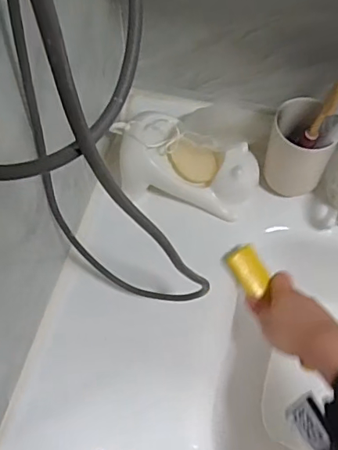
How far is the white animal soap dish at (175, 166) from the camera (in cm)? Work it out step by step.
Endpoints: (110, 131), (259, 166)
Actual size ≈ 16.9 cm
Apparent size = √((259 − 110)² + (166 − 131)²) = 153 px
Focal length ≈ 500 px
Distance = focal length × actual size / apparent size = 500 × 16.9 / 153 = 55.2 cm
